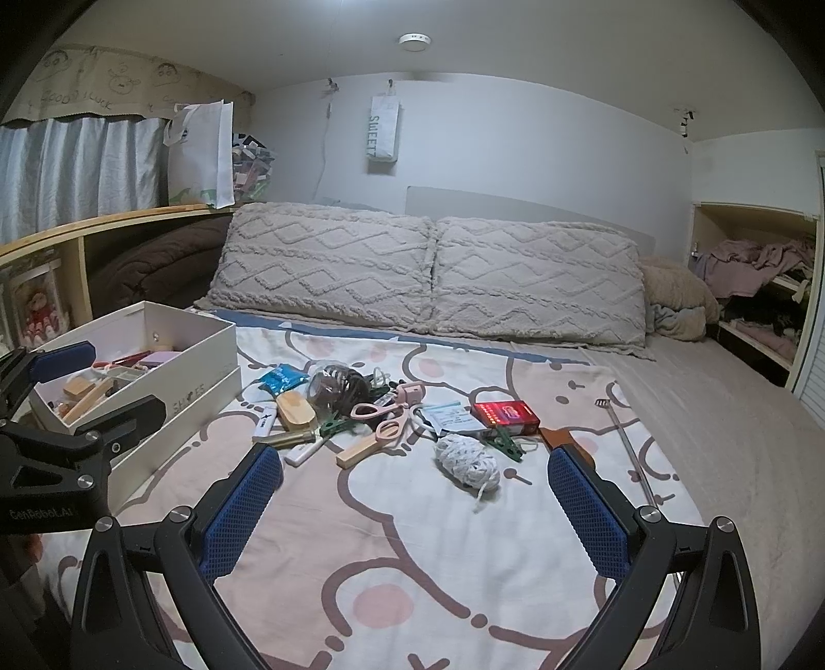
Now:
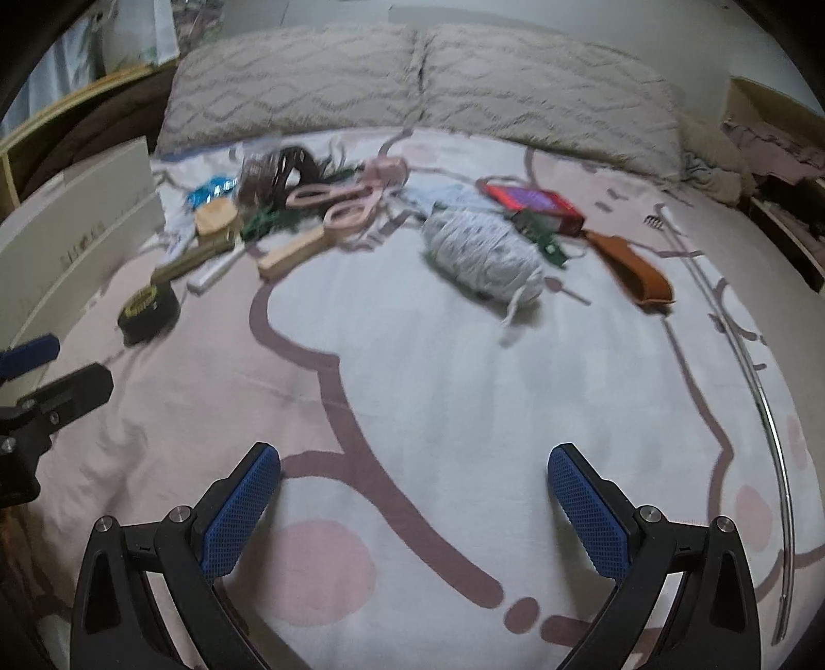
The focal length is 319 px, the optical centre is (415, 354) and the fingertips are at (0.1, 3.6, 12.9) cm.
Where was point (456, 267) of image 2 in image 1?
[452, 471]
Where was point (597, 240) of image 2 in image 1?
[546, 437]
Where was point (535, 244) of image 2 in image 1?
[500, 450]
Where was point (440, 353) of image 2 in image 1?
[442, 516]
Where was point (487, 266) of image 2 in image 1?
[468, 472]
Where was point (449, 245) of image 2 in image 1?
[449, 459]
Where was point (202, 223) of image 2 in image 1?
[288, 414]
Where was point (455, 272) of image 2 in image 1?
[452, 473]
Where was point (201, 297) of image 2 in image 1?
[297, 469]
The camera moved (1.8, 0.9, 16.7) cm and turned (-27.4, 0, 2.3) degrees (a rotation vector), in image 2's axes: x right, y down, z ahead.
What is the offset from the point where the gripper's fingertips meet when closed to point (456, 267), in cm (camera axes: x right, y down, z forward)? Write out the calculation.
Match in image 1: (452, 471)
Lens distortion: too large to triangulate
Estimated depth ≈ 17.5 cm
Right of the camera = (x − centre x) × depth ÷ focal length = (456 − 415) × 17.5 ÷ 319 = 2.2 cm
Down from the camera = (y − centre y) × depth ÷ focal length = (267 − 354) × 17.5 ÷ 319 = -4.8 cm
Offset = (right, down, depth) − fingertips = (2.2, -4.8, 17.5) − (0.1, 3.6, 12.9) = (2.1, -8.4, 4.6) cm
Would the fingertips close on that exact spot? no
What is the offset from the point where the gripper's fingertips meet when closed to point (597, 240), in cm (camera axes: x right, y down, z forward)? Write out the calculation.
Match in image 1: (546, 437)
Lens distortion: too large to triangulate
Estimated depth ≈ 23.1 cm
Right of the camera ≈ 15.8 cm
Down from the camera ≈ -9.9 cm
Offset = (right, down, depth) − fingertips = (15.8, -9.9, 23.1) − (0.1, 3.6, 12.9) = (15.7, -13.5, 10.2) cm
Would the fingertips close on that exact spot? no
